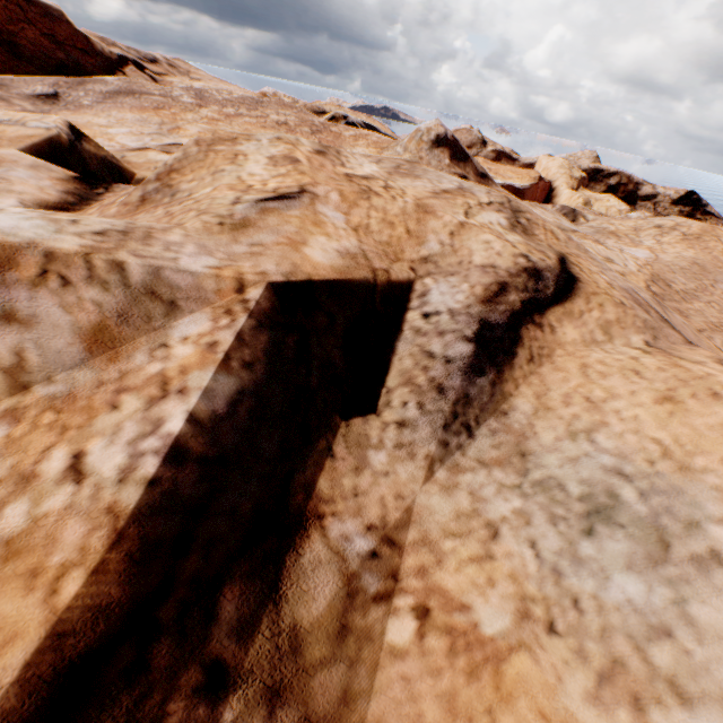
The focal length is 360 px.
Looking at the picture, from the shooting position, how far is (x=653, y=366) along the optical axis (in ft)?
14.8

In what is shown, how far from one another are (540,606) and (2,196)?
9627 millimetres

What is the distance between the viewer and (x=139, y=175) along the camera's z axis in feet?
35.2

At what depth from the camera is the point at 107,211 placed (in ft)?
20.4

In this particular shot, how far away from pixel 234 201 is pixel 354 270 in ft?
6.68

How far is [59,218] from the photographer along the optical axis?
3744mm

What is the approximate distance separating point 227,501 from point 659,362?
5277 millimetres

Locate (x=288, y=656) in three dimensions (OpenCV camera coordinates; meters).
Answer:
(-0.50, 2.04, 2.50)

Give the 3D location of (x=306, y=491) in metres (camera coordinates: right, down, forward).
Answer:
(-0.51, 1.20, 3.34)

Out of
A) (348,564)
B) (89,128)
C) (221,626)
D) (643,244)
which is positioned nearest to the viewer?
(221,626)

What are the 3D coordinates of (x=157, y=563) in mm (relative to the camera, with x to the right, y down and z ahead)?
(-1234, 1220, 2188)

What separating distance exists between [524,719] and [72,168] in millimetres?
12564

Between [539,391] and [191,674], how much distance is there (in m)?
4.40

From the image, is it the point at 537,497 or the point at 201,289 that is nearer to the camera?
the point at 201,289

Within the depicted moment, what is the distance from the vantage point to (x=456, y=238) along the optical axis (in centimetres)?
573

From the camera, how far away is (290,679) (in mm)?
2443

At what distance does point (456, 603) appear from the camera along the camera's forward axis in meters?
3.20

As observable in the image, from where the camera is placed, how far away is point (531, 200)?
3775cm

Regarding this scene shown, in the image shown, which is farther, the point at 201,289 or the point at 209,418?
the point at 201,289

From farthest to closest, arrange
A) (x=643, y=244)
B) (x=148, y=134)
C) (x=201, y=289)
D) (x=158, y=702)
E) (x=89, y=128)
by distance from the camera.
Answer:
(x=148, y=134) > (x=89, y=128) > (x=643, y=244) > (x=201, y=289) > (x=158, y=702)

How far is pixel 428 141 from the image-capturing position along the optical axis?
802 inches

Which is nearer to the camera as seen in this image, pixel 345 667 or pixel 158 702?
pixel 158 702

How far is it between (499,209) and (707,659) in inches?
253
